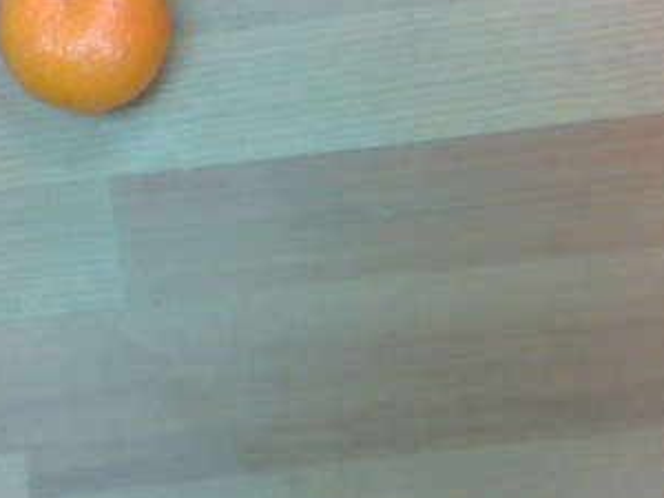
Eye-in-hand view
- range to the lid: Not in this picture.
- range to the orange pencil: Not found.
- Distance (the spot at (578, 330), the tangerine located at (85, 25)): 179 mm.
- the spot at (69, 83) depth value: 390 mm.
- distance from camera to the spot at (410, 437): 424 mm.
